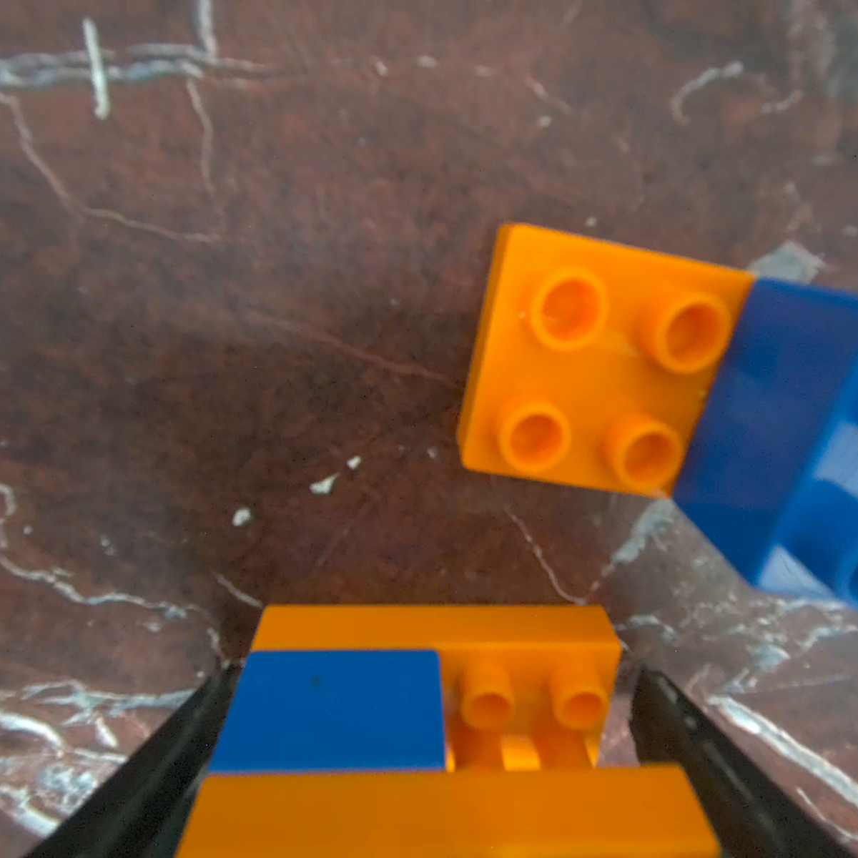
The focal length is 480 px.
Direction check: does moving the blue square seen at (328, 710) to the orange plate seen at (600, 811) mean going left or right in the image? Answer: right
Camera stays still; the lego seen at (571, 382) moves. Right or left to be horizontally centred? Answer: left
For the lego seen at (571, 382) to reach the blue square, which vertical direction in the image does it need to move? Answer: down
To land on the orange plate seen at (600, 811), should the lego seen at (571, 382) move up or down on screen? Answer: down
